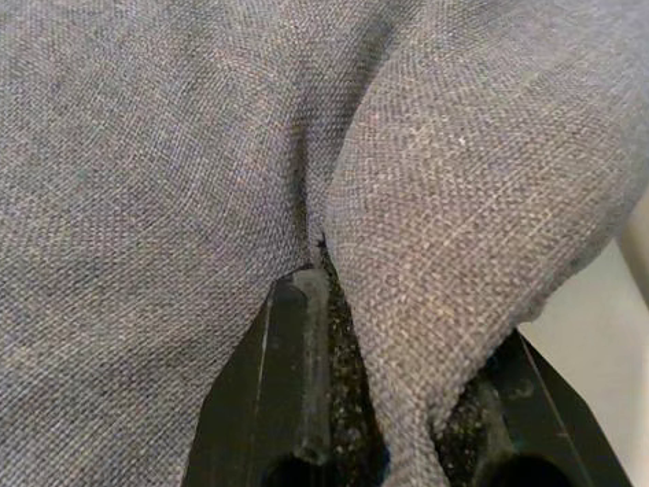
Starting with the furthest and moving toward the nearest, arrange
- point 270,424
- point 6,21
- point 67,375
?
point 6,21 → point 67,375 → point 270,424

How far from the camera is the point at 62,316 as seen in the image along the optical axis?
0.088 meters

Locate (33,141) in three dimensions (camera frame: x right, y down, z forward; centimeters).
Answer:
(-5.3, -1.9, 10.1)

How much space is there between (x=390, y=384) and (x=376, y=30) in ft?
0.237

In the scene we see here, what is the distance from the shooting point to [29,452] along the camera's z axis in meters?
0.079

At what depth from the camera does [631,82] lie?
0.100 m

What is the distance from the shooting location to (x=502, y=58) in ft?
0.321

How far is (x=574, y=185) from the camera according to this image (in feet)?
0.249

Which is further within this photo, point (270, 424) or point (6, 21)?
point (6, 21)

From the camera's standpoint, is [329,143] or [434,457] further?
[329,143]

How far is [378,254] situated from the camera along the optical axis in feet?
0.242

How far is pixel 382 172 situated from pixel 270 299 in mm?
25

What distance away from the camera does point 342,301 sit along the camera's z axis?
7.8cm

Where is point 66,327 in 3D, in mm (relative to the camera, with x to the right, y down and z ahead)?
(-41, 13, 87)

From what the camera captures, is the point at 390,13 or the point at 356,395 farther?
the point at 390,13

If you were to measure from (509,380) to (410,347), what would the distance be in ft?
0.038

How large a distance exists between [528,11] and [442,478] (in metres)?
0.092

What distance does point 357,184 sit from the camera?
3.32 inches

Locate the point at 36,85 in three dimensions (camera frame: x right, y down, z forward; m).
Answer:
(-0.056, -0.031, 0.106)

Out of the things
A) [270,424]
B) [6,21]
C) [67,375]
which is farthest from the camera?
[6,21]

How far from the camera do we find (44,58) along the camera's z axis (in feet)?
0.358
